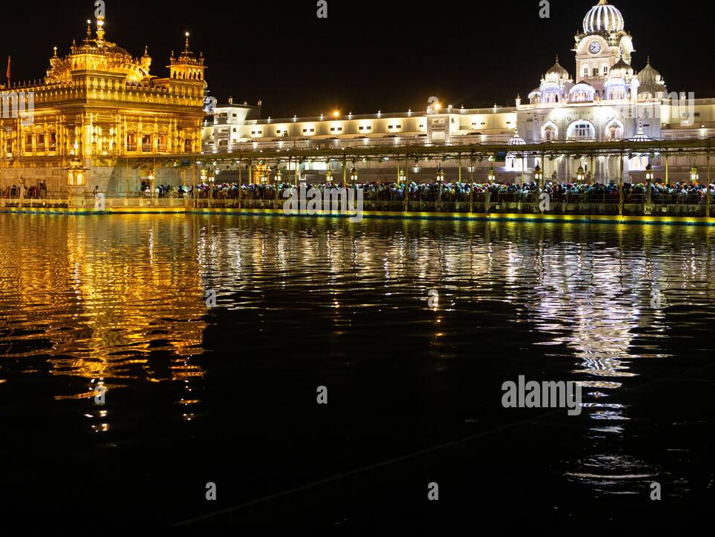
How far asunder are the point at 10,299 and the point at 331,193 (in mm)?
45481

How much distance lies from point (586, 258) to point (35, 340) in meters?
16.1

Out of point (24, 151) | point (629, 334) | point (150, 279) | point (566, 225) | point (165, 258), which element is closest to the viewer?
point (629, 334)

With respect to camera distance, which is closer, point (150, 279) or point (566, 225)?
point (150, 279)

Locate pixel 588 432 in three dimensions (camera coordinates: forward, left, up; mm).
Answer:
(8843, -2021, -1428)

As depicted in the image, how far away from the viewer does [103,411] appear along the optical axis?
9531mm

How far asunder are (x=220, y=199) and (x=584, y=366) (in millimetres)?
51881

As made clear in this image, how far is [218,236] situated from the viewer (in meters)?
35.1

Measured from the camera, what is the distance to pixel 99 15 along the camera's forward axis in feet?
214

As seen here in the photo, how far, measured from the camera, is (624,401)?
32.6ft

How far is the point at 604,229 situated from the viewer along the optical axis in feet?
131

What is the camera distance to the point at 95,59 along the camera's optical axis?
64.9 metres

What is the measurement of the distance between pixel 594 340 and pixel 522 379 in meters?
2.93

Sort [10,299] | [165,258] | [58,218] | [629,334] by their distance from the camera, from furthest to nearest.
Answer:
1. [58,218]
2. [165,258]
3. [10,299]
4. [629,334]

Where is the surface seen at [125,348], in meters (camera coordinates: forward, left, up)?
(12.72, 2.97, -1.02)

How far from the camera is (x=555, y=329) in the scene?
1426 centimetres

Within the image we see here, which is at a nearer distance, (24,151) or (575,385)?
(575,385)

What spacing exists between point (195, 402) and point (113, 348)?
3.18 m

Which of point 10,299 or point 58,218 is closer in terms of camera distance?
point 10,299

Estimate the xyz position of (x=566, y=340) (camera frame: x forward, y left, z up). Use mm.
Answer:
(13438, -2786, -952)

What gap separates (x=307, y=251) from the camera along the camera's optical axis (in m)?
28.0

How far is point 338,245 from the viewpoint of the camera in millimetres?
30522

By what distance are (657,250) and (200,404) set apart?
69.7ft
